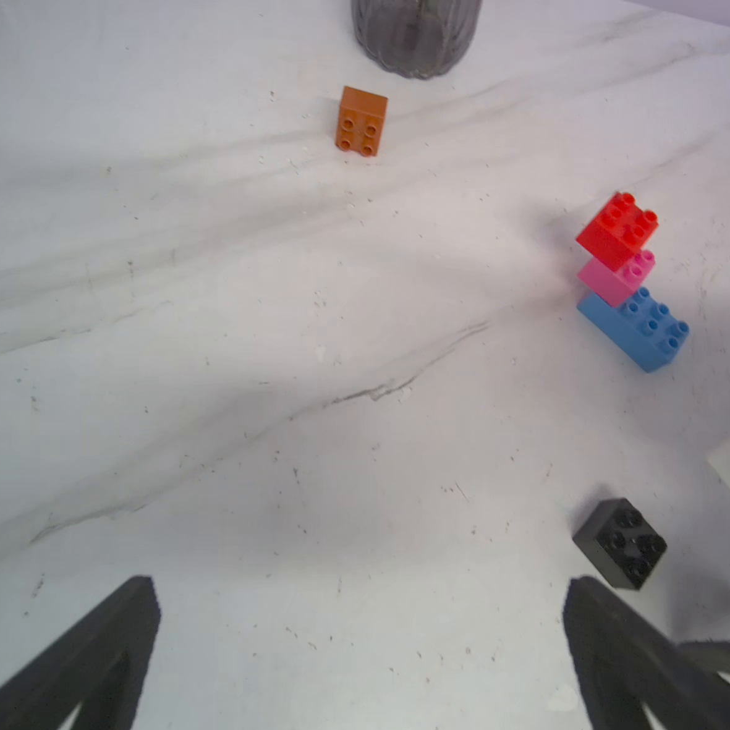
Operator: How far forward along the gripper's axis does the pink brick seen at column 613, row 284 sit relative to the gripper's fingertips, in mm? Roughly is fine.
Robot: 192 mm
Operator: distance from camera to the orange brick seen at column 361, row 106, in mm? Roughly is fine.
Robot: 282 mm
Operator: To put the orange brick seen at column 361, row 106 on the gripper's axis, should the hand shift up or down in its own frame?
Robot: up
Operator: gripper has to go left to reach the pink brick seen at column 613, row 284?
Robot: no
